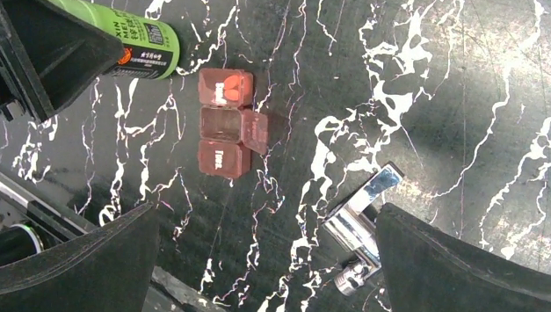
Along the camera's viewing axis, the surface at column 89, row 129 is 39.9cm out.
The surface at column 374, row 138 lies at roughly 27.7cm from the camera.
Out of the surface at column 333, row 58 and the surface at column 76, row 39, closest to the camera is the surface at column 76, row 39.
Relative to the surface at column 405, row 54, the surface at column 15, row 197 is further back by 22.4cm.
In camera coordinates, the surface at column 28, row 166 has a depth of 45.6cm.
